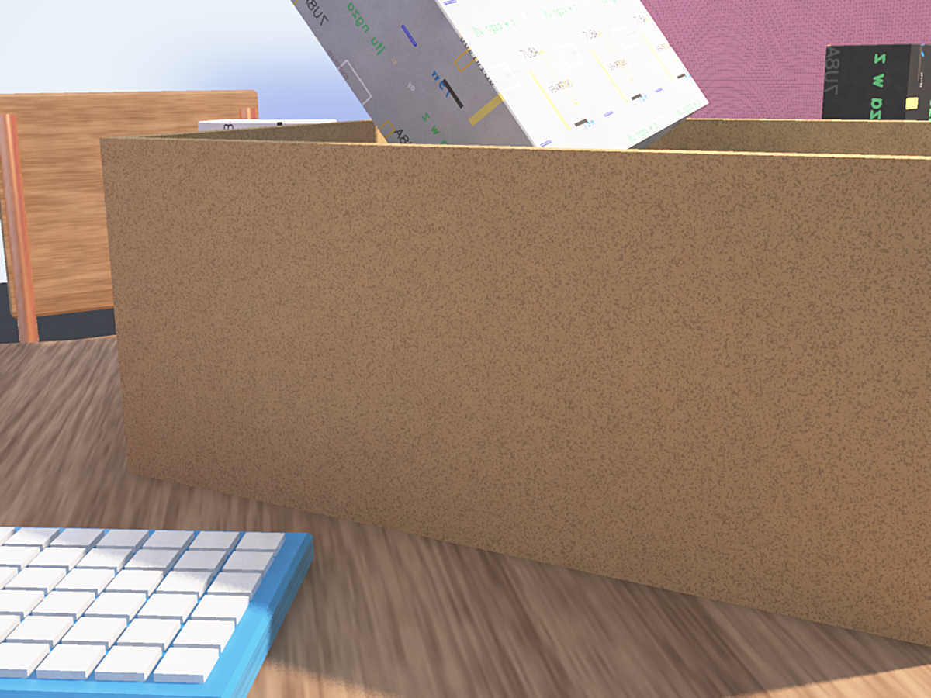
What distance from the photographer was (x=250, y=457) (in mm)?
532

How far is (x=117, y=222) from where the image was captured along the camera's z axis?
1.776ft

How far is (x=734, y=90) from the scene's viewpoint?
4.391 m

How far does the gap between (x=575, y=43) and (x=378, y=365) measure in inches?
7.51

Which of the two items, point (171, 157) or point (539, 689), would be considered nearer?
point (539, 689)

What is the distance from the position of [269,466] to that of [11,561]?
12.9 cm

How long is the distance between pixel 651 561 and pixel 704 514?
3.1 centimetres

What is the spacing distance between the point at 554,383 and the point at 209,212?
0.184 meters

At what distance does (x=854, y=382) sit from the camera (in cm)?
38.7

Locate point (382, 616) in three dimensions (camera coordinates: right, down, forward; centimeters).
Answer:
(-3.1, 10.1, 42.1)

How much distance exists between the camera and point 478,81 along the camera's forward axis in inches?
18.47

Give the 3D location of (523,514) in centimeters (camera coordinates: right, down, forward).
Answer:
(2.4, 6.9, 46.5)

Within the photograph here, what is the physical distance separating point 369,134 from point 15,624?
0.413 metres

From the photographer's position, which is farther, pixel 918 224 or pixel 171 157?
pixel 171 157

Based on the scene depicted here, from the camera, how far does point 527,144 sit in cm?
46.9

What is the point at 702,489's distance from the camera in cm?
42.3

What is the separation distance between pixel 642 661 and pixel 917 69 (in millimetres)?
581

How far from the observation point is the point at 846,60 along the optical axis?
0.813 metres

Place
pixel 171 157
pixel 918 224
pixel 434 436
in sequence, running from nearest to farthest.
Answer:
pixel 918 224 → pixel 434 436 → pixel 171 157

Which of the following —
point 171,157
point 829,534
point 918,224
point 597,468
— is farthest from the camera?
point 171,157

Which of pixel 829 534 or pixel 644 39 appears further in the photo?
pixel 644 39

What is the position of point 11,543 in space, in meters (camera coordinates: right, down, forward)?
(-0.183, 0.078, 0.449)

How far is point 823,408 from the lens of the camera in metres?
0.394
